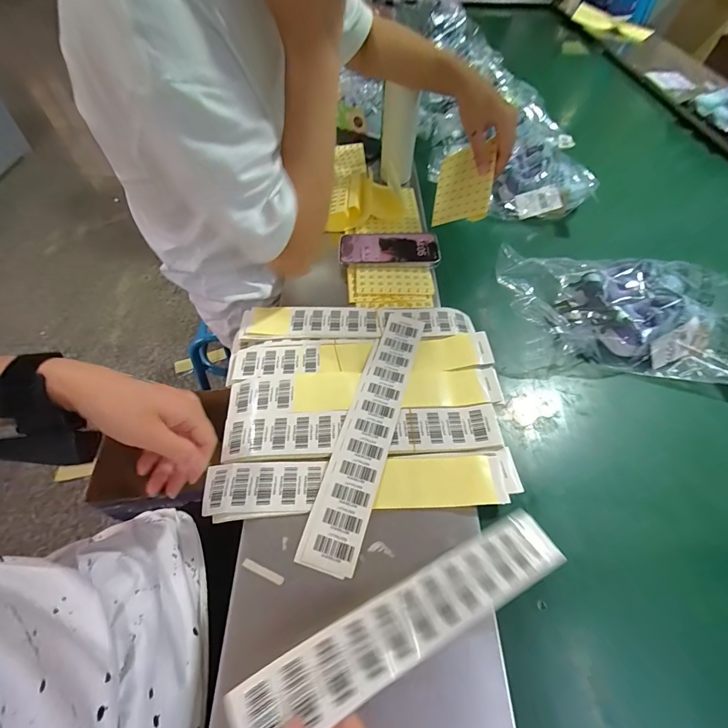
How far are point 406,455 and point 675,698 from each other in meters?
0.323

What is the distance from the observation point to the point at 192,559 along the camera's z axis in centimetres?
38.5

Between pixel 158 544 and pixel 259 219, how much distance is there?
37.3 cm

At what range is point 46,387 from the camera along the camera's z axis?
28.0 centimetres

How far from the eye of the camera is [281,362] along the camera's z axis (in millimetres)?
455

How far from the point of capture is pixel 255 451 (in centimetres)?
38.6

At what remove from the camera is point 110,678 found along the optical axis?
26.1 centimetres

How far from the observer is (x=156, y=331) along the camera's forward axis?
1336mm

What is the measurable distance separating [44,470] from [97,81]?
3.648 feet

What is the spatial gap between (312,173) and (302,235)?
108mm

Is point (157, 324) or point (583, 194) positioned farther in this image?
point (157, 324)

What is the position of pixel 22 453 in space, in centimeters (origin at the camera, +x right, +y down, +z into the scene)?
(-28.3, 7.5, 28.9)

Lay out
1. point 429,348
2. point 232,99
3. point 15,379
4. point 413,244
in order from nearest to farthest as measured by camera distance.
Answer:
point 15,379, point 232,99, point 429,348, point 413,244

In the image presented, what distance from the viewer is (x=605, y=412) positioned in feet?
1.495

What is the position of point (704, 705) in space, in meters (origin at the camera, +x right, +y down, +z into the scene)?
(0.309, 0.310, 0.317)

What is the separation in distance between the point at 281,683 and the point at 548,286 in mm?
577

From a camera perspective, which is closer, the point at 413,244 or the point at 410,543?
the point at 410,543

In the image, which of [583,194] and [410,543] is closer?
[410,543]

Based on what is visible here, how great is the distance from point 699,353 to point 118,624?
0.734 metres

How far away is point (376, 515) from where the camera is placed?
358mm

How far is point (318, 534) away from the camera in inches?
13.45

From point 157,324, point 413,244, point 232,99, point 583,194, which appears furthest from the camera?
point 157,324

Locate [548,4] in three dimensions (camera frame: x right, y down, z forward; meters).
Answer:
(0.797, -1.547, 1.502)
